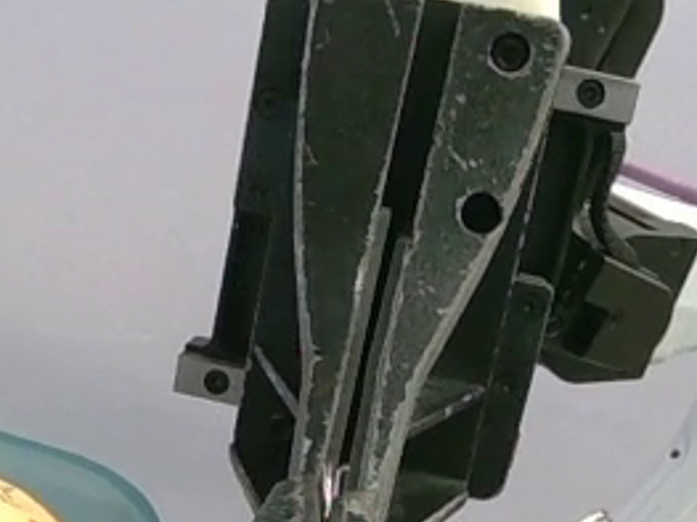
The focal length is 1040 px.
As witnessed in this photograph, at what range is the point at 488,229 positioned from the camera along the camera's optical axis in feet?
0.647

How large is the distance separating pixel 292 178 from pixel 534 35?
54 millimetres

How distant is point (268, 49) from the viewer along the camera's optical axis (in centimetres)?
21.2

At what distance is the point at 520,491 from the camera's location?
85.3cm

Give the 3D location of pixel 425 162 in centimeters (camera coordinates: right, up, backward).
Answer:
(1.5, 1.9, -20.5)

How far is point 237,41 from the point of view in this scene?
75.0 cm

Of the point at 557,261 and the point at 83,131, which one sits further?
the point at 83,131

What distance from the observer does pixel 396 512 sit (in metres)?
0.210

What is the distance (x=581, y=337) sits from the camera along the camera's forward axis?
326mm

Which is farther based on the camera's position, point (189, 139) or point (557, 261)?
point (189, 139)

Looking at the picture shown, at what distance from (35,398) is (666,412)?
1.674ft

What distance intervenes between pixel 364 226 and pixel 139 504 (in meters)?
0.546

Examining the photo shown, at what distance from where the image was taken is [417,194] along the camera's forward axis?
0.661ft

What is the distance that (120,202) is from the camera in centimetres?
77.6

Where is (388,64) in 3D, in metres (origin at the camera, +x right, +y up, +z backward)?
(0.008, 0.037, -0.204)

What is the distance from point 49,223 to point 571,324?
1.783ft

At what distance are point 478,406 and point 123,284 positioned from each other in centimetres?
60.8

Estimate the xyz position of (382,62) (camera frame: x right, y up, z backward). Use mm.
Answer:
(7, 38, -204)

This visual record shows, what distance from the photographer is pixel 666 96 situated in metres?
0.767

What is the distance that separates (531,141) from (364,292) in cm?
4.5
